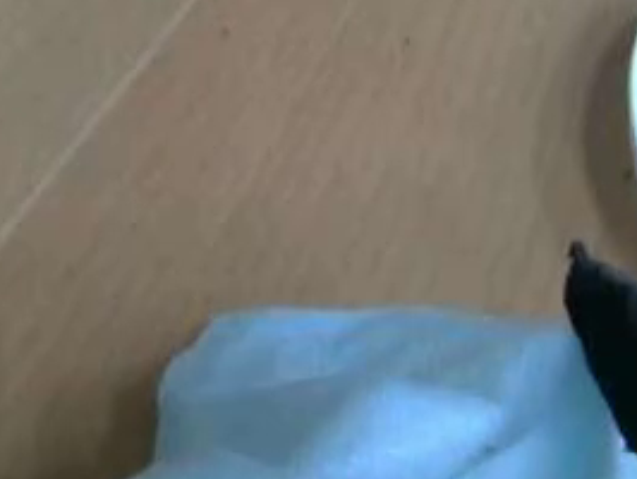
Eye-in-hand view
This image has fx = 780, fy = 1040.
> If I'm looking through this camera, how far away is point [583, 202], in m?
0.21 m
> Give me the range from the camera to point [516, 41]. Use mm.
231 mm
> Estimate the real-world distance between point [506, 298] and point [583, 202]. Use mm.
30 mm
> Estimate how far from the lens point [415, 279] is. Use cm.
20 cm
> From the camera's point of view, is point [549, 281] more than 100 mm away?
yes
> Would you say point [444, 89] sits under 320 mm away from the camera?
yes
